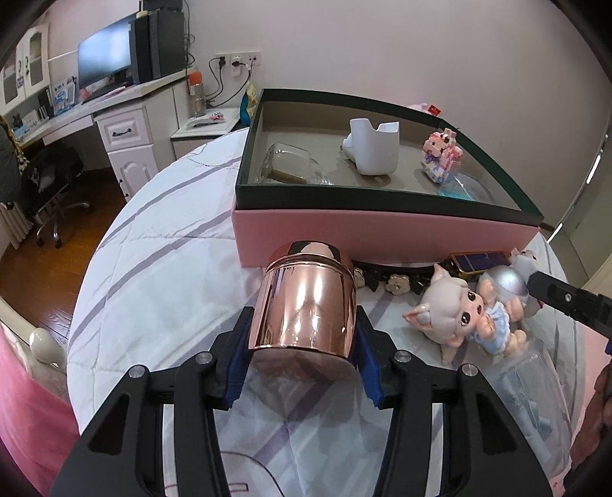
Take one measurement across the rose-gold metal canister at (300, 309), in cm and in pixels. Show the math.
True span ≈ 4.1 cm
Endpoints: (255, 308), (355, 311)
Apparent span = sqrt((355 - 255)^2 + (311 - 308)^2) = 100 px
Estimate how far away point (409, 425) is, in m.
0.045
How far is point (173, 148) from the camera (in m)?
0.947
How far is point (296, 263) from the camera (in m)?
0.097
